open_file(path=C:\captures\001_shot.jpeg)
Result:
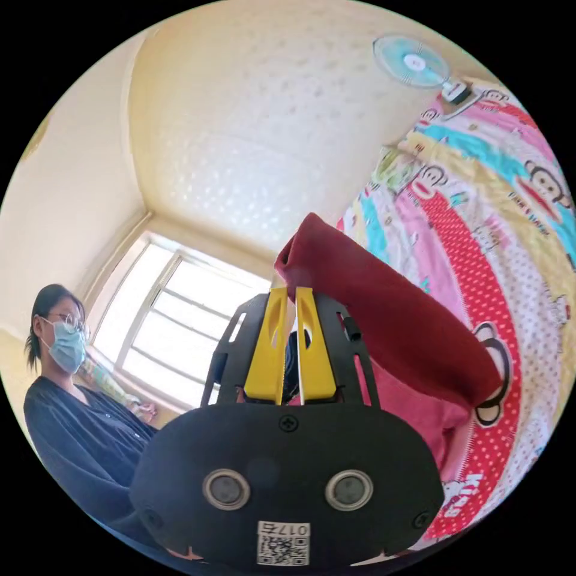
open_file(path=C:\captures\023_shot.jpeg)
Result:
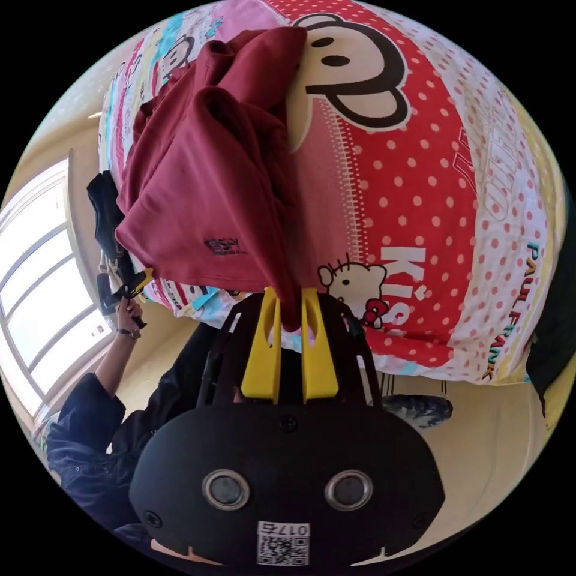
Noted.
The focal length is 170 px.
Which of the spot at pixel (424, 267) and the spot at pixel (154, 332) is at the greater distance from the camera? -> The farther one is the spot at pixel (154, 332).
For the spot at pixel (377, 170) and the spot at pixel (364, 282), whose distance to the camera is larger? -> The spot at pixel (364, 282) is deeper.
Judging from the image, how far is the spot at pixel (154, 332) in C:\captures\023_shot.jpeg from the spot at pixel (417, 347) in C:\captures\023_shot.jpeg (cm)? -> Approximately 161.2 centimetres.
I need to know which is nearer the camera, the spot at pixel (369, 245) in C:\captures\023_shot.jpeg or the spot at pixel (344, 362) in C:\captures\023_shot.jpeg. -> The closer one is the spot at pixel (344, 362) in C:\captures\023_shot.jpeg.
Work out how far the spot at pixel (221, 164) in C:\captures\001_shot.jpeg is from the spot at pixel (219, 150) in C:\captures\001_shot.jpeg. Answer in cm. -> Just about 10.5 centimetres.
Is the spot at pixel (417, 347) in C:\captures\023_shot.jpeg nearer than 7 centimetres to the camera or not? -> No.
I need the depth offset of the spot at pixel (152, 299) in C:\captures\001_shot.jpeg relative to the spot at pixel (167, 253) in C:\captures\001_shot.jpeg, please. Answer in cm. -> I'd say -24.2 centimetres.
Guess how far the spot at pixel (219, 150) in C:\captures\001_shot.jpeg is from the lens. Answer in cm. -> About 83.5 centimetres.
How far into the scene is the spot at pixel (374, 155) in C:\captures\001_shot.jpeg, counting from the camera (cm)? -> The camera is 67.1 centimetres from the spot at pixel (374, 155) in C:\captures\001_shot.jpeg.
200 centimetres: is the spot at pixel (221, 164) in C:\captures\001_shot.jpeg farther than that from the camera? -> No.
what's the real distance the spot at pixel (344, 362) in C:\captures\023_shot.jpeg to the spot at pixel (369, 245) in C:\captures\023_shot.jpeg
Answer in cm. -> Around 8.2 centimetres.
